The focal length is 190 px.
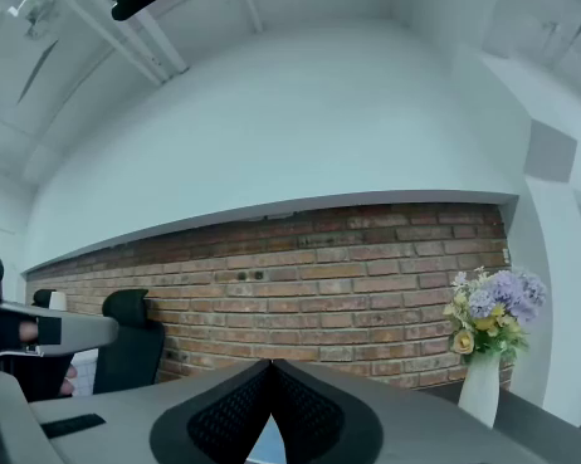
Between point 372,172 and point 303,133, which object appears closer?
point 372,172

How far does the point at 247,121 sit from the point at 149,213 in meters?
0.60

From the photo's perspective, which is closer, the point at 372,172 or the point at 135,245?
the point at 372,172

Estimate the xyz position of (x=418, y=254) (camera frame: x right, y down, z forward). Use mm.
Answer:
(463, 67, 620)

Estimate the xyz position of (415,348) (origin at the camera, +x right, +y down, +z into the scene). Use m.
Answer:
(0.441, 0.380, 0.510)

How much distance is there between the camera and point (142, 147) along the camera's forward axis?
92.9 centimetres

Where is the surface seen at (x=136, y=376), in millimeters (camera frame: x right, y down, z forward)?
(-620, 555, 475)

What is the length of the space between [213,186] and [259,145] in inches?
9.50

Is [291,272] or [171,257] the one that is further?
[171,257]

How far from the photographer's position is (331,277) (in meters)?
0.65

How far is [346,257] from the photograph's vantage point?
663 mm

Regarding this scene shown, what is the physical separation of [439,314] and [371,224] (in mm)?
409

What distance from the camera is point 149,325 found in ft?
1.98

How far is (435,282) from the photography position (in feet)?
1.89

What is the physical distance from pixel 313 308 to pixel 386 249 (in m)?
0.34

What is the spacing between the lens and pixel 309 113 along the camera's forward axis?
0.73 metres

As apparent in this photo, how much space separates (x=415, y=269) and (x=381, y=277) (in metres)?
0.13

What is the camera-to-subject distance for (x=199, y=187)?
2.343 ft

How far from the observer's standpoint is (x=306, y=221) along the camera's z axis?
0.73 meters

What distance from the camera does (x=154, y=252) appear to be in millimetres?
831

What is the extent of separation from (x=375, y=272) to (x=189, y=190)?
783mm
